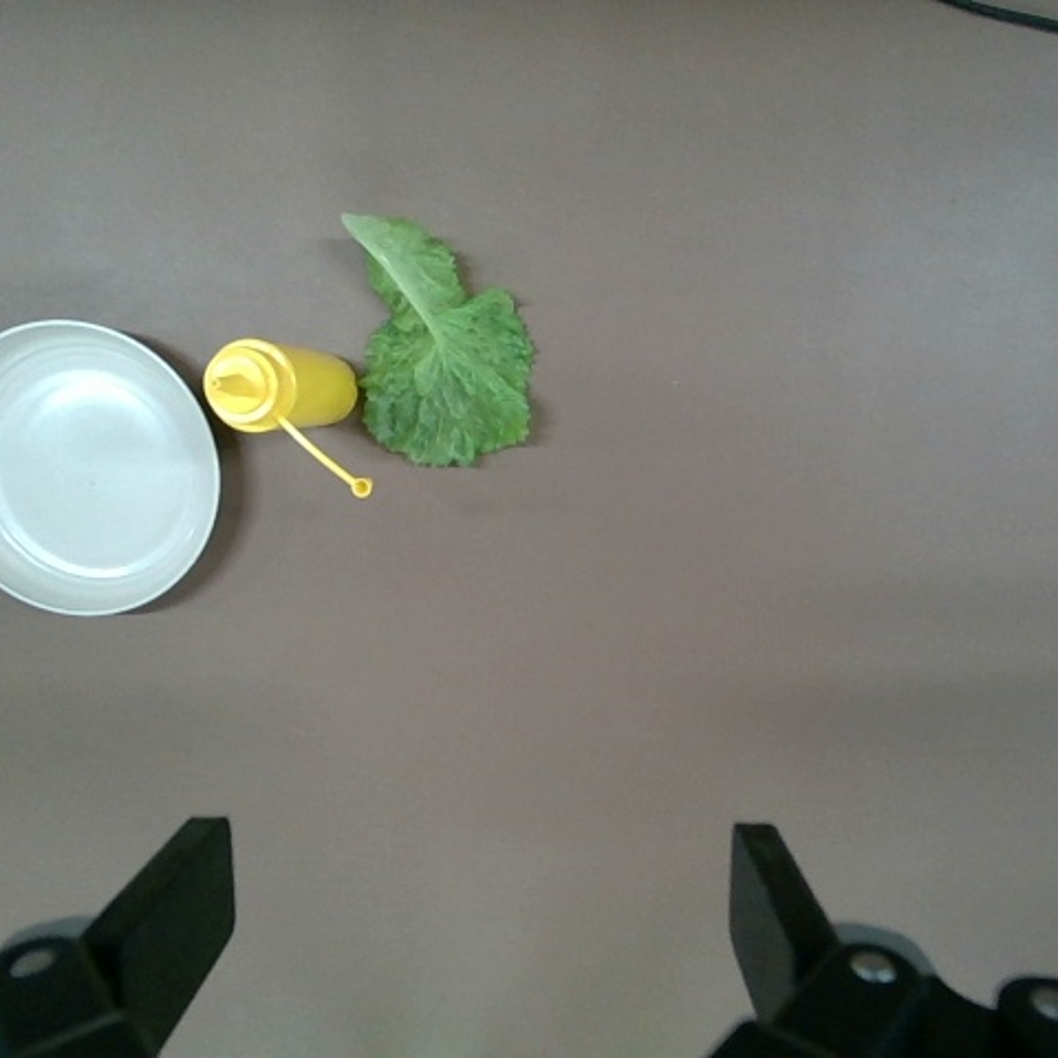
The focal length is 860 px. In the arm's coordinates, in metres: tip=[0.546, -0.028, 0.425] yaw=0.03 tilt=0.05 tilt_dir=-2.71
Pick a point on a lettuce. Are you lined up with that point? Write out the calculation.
Lettuce: at (441, 355)
Going straight down, the gripper lands at: (551, 535)
Offset right in the image ~ -0.068 m
Offset up in the image ~ 0.121 m
Image right, in the arm's axes = (cos(yaw), sin(yaw)) = (cos(0.03), sin(0.03)) = (1.000, 0.030)
Image up, in the arm's axes = (-sin(yaw), cos(yaw)) = (-0.030, 1.000)
Move = offset right * image right + offset up * image up = -0.068 * (1.000, 0.030) + 0.121 * (-0.030, 1.000) = (-0.072, 0.119) m
Goal = tip + move = (0.546, -0.028) + (-0.072, 0.119) = (0.474, 0.091) m
Length of the move = sqrt((-0.072)**2 + 0.119**2) = 0.139 m
Lined up (within 0.02 m)? 0.139 >= 0.02, so no
